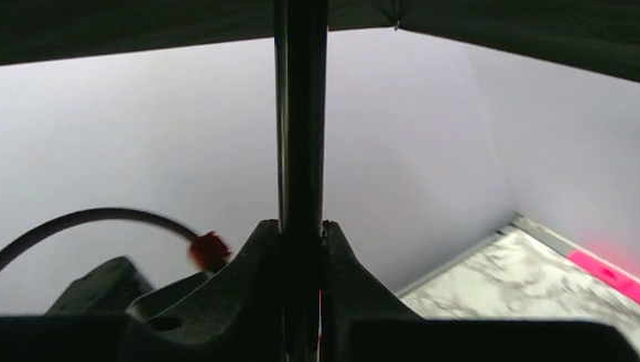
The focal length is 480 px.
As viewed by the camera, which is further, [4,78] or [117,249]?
[117,249]

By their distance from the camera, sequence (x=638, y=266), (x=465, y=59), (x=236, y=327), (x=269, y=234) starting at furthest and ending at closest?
(x=465, y=59) > (x=638, y=266) > (x=269, y=234) > (x=236, y=327)

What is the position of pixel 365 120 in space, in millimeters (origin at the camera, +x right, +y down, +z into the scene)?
(75, -100, 789)

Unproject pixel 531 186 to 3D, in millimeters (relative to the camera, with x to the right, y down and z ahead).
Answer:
(374, 10, 842)

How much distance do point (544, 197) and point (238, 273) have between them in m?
0.826

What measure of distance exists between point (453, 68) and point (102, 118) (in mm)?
559

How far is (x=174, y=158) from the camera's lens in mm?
716

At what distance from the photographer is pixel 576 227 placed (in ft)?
2.546

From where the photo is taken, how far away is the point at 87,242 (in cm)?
71.8

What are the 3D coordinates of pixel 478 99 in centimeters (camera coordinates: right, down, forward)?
(28.1, -14.5, 84.2)

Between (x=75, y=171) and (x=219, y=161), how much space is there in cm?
20.4

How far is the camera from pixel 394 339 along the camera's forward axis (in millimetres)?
33

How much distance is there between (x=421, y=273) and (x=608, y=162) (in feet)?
1.316

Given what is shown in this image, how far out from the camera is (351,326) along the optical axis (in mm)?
33

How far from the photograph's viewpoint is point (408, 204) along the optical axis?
86.6cm

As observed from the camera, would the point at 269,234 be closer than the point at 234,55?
Yes

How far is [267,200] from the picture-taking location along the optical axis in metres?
0.781

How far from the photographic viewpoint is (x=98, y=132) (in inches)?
26.48

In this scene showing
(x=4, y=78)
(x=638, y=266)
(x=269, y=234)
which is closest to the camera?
(x=269, y=234)

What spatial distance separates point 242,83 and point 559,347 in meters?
0.709

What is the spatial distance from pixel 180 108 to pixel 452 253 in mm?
572

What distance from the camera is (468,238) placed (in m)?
0.931

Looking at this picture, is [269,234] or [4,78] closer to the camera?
[269,234]
